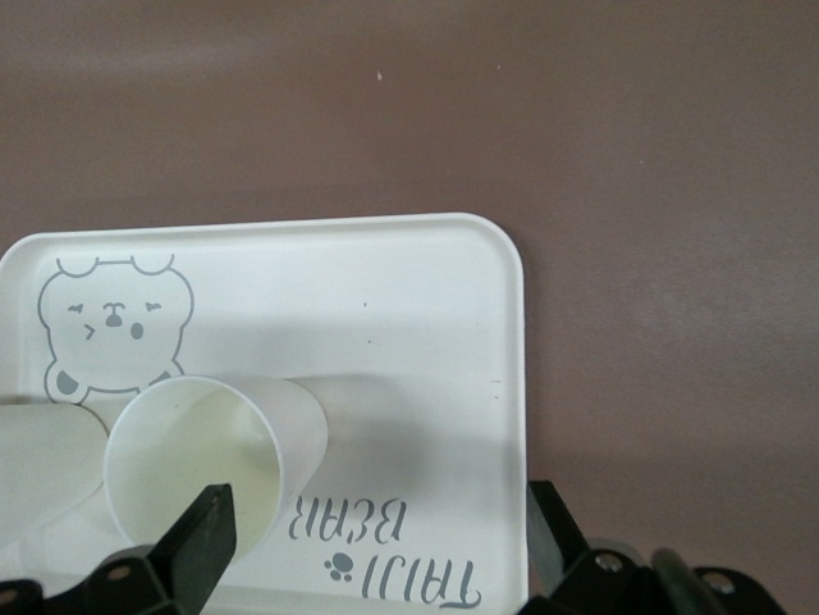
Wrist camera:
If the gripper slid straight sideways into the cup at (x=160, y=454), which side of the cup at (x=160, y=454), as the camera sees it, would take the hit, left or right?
Right
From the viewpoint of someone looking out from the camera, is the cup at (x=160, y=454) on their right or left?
Left
